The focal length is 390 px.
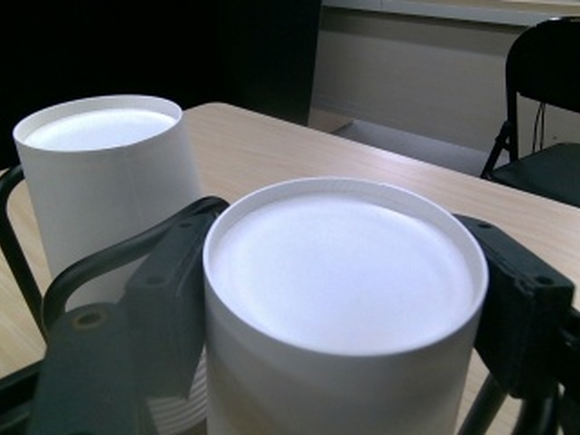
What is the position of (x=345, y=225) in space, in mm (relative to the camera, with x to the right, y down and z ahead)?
(14, 2, 96)

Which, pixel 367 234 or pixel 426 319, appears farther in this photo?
pixel 367 234

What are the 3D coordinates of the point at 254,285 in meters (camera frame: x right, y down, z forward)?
(-0.007, 0.014, 0.079)

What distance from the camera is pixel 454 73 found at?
4.459 ft

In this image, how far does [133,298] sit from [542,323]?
73 mm

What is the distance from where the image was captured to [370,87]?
157.7 cm

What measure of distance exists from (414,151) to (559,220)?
46.48 inches

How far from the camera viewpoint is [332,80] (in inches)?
65.92

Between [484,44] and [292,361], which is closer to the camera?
[292,361]

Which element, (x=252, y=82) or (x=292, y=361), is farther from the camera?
(x=252, y=82)

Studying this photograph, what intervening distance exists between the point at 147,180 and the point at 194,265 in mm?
57

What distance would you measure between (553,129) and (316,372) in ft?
4.80

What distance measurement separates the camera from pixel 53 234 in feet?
0.43

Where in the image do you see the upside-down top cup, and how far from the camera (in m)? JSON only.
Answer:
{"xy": [345, 272], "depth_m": 0.082}

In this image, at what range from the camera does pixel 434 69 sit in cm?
139.8

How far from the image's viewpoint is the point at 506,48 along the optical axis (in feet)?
4.04

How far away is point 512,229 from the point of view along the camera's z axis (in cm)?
34.0

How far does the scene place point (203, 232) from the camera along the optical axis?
0.09m
